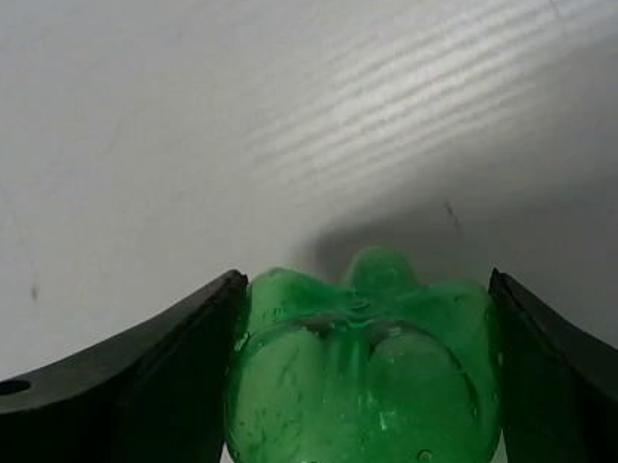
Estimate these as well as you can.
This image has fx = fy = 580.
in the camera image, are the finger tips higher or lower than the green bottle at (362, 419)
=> Higher
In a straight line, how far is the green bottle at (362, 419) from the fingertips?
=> Approx. 46 mm
